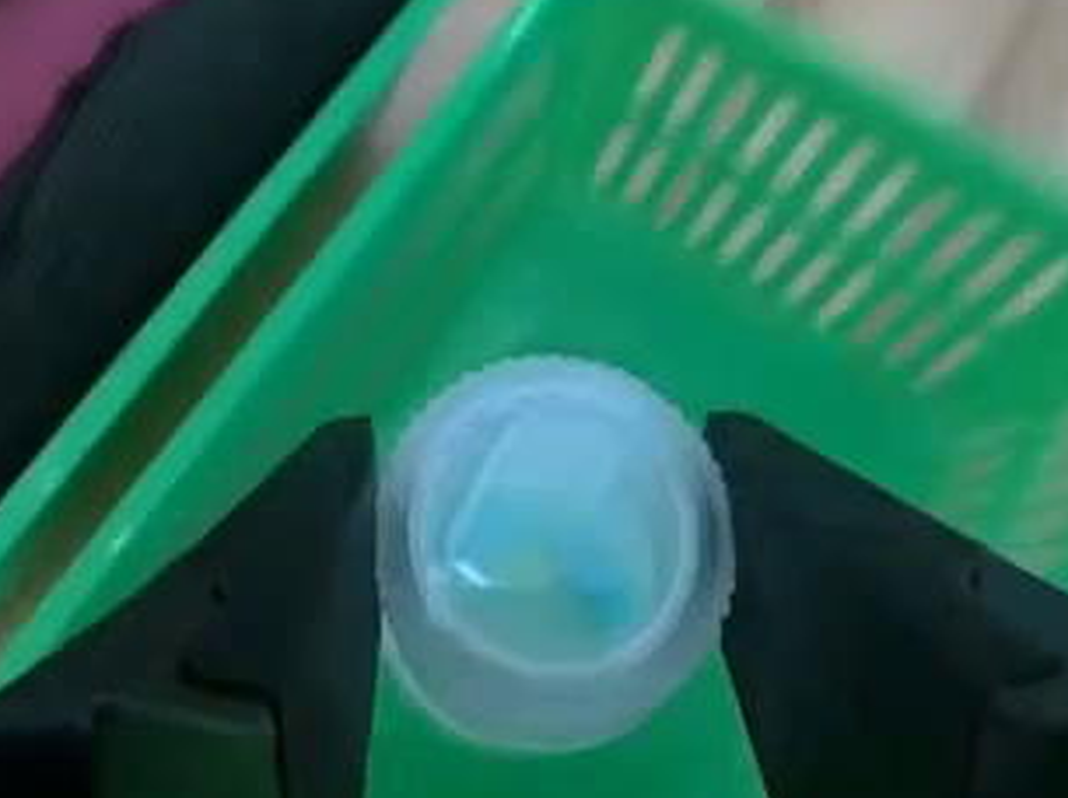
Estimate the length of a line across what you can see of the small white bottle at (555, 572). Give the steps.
Actual size ≈ 3.4 cm
Endpoints: (555, 358), (555, 750)
Size in pixels = 750 - 358 = 392 px
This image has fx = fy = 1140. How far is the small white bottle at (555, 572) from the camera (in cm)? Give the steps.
Depth = focal length * actual size / size in pixels = 1140 * 3.4 / 392 = 9.9 cm
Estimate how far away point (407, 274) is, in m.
0.20
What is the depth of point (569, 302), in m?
0.23
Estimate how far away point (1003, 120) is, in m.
0.26
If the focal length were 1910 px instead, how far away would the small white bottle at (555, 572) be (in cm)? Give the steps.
Depth = focal length * actual size / size in pixels = 1910 * 3.4 / 392 = 16.6 cm
